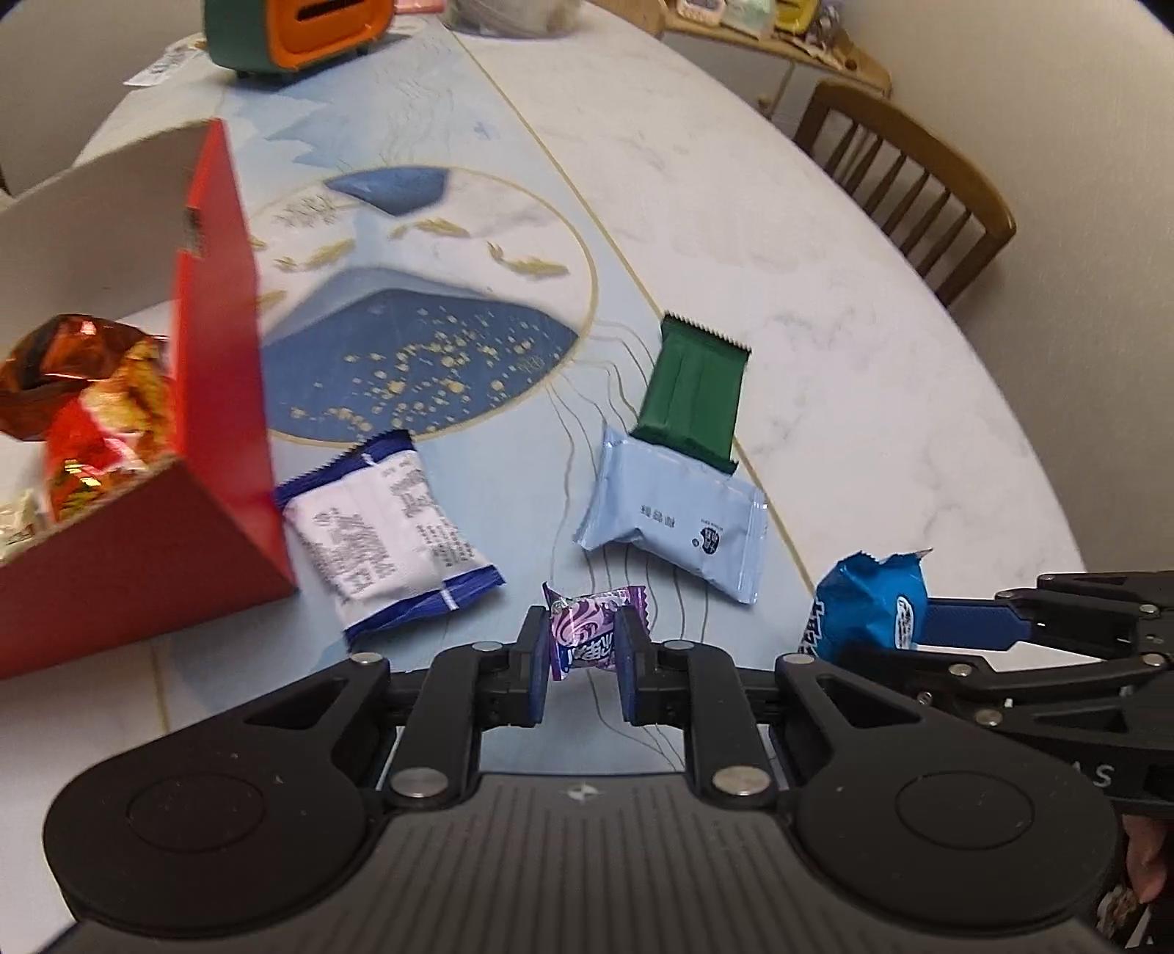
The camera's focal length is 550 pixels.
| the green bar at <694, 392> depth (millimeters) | 261 |
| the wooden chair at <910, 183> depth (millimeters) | 767 |
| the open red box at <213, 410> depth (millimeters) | 136 |
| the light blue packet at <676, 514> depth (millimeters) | 221 |
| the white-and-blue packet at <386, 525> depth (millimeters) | 197 |
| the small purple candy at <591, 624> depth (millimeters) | 142 |
